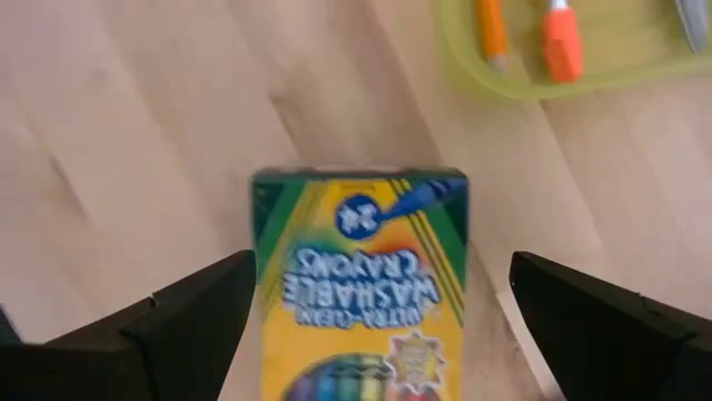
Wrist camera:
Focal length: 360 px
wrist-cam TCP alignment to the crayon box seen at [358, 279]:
Left 1 centimetre, down 1 centimetre
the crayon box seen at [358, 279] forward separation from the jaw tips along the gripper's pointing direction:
1 centimetre
